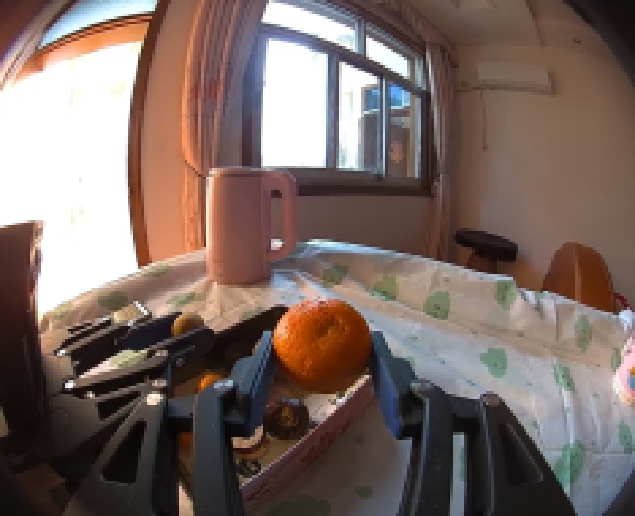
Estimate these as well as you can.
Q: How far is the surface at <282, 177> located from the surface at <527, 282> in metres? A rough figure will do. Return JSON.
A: {"answer_m": 2.5}
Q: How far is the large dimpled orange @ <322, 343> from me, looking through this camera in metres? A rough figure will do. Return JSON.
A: {"answer_m": 0.1}
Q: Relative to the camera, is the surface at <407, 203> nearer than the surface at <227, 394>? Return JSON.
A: {"answer": false}
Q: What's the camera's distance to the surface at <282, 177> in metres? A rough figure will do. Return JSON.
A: {"answer_m": 0.4}
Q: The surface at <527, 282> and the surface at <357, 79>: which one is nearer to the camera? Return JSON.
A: {"answer": "surface at <357, 79>"}
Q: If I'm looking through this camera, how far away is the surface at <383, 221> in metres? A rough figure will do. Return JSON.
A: {"answer_m": 1.8}
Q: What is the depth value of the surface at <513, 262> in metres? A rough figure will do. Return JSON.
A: {"answer_m": 1.8}
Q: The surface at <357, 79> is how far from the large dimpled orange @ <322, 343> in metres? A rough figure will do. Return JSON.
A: {"answer_m": 1.9}
